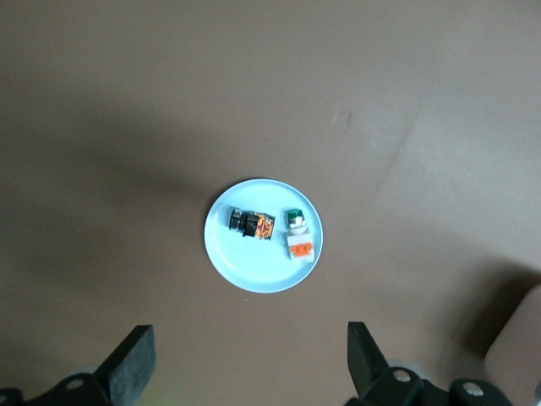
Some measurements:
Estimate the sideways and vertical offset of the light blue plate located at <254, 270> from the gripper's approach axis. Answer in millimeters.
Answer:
21 to the left and 74 down
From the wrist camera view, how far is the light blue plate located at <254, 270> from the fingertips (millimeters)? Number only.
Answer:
374
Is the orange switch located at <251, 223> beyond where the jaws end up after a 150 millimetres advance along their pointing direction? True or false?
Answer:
true
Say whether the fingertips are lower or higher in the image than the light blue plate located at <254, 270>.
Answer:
lower
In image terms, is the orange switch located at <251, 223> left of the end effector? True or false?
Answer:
true
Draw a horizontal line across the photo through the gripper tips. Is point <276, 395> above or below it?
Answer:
below
